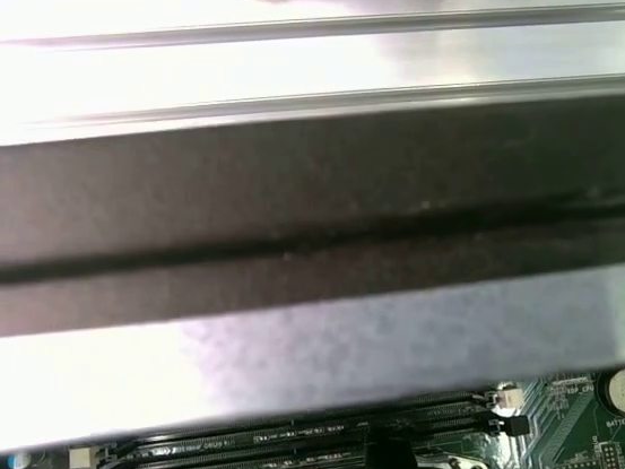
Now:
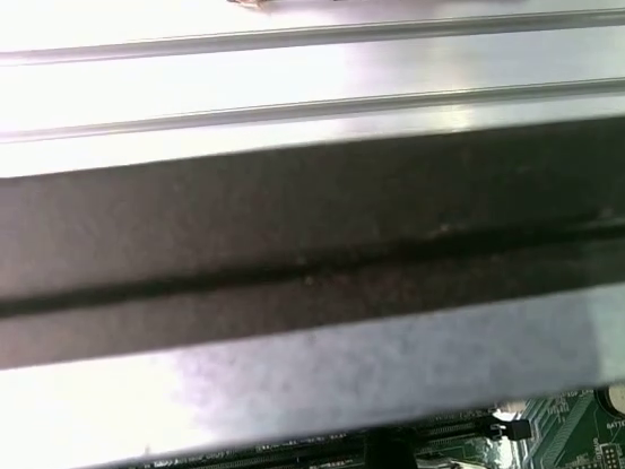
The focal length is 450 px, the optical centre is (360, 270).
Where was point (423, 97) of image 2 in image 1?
[427, 90]
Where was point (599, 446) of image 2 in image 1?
[598, 444]
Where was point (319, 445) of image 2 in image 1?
[316, 438]
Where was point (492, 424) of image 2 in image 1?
[490, 419]
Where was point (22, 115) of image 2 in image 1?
[26, 104]
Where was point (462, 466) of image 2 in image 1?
[460, 460]
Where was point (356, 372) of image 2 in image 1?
[332, 350]
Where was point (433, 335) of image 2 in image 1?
[413, 314]
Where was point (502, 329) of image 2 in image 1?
[484, 310]
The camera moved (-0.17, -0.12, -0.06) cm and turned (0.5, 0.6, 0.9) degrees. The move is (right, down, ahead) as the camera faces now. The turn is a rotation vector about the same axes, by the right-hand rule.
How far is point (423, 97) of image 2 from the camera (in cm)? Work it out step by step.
Match in image 1: (427, 90)
Lens distortion: small
Without the rotation = (427, 90) rotated by (-0.5, -0.6, -0.9) degrees = (419, 94)
Parallax in x = 419 - 423 = -4 px, too small to triangulate
Depth ≈ 20.6 cm
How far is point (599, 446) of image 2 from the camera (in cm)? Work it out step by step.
Match in image 1: (598, 444)
Lens distortion: small
Without the rotation = (598, 444) rotated by (-0.5, -0.6, -0.9) degrees = (596, 444)
Parallax in x = 596 - 599 = -3 px, too small to triangulate
Depth ≈ 17.9 cm
